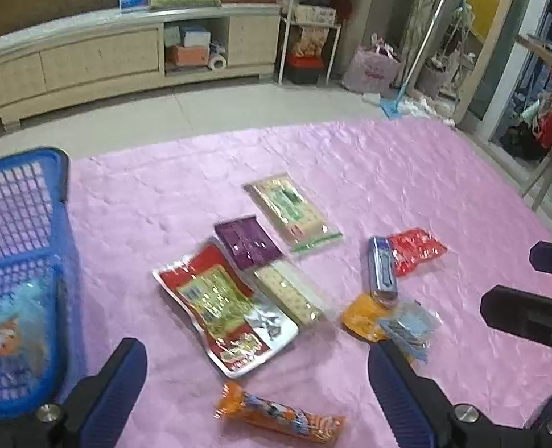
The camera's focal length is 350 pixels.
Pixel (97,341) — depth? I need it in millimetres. Its depth is about 291 millimetres.
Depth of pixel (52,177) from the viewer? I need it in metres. Depth: 0.297 metres.
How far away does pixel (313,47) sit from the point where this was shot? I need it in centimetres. I'd estimate 167.7 centimetres.
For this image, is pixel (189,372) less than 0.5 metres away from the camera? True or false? true
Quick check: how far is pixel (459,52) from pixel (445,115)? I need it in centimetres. Approximately 91.1 centimetres.
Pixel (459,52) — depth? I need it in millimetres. Somewhere near 2215 millimetres.
